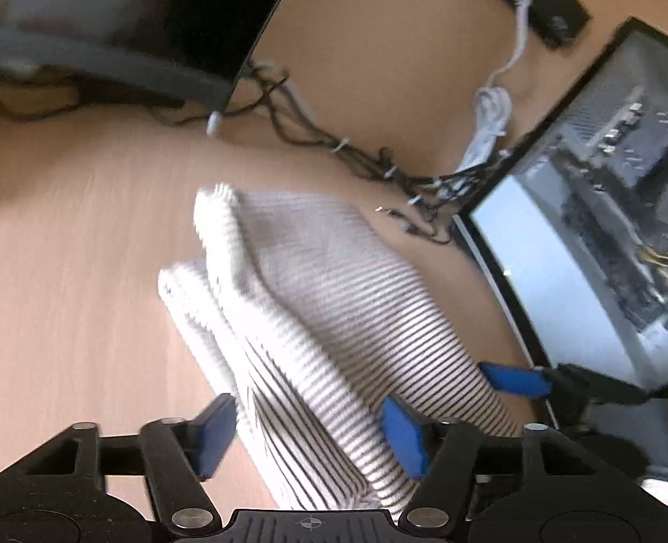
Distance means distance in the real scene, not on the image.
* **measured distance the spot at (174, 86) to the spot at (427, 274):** 29.9 centimetres
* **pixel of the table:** (15, 284)
